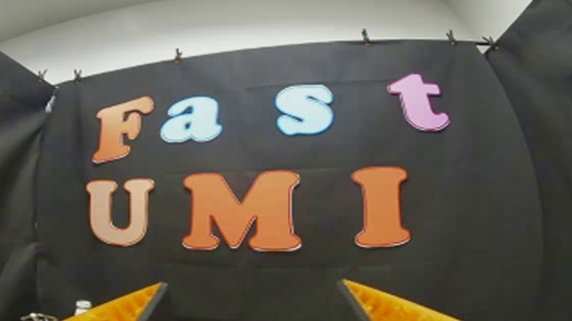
The estimated depth of the surface at (498, 157) from the camera is 831 mm.
The surface at (9, 173) sits 844 mm from the camera.
From the viewpoint of this photo, the surface at (137, 129) is 998 mm away.
From the camera's viewpoint, the closer of the surface at (149, 106) and the surface at (246, 234) is the surface at (246, 234).
